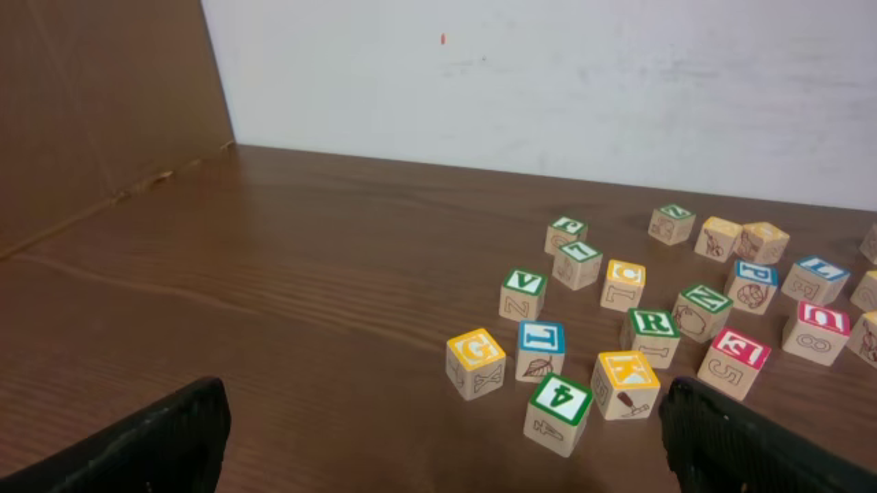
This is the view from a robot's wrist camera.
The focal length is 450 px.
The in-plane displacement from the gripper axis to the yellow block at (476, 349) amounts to 0.023 meters right and 0.117 meters down.
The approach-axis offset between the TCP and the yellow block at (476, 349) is 0.162 meters.
